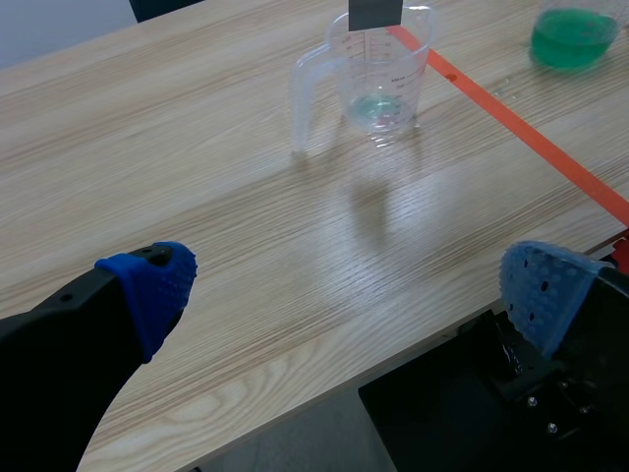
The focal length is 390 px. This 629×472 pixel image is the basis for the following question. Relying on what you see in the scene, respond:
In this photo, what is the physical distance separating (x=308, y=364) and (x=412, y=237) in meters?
0.130

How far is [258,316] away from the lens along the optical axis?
0.957ft

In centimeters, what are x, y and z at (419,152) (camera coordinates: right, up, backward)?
(9.5, 8.5, -36.2)

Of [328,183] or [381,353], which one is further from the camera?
[328,183]

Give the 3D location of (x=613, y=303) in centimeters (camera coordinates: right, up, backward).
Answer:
(5.6, -1.1, -7.3)

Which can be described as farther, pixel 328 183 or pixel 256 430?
pixel 328 183

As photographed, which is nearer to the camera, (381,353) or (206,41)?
(381,353)

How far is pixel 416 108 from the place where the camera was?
0.396 metres

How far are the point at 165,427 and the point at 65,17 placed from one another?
30.51 inches

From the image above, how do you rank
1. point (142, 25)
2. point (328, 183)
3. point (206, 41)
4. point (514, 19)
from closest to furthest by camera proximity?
point (328, 183) → point (514, 19) → point (206, 41) → point (142, 25)

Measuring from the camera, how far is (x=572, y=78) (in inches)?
15.45

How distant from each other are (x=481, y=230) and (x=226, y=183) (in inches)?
9.09

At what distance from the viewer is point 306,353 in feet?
0.894

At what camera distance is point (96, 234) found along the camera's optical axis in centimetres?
35.3

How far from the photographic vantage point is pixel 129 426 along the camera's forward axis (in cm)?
25.9

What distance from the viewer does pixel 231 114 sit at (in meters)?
0.424

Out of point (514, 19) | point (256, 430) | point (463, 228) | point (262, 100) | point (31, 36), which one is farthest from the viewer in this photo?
point (31, 36)

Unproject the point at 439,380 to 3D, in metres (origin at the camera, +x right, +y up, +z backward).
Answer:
(0.147, -0.165, -0.464)

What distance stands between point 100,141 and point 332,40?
0.908 feet

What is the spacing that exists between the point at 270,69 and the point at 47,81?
1.000 feet

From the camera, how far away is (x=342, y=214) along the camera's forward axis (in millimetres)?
333

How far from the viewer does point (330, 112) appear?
0.408 meters

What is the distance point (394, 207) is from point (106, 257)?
25.5 cm
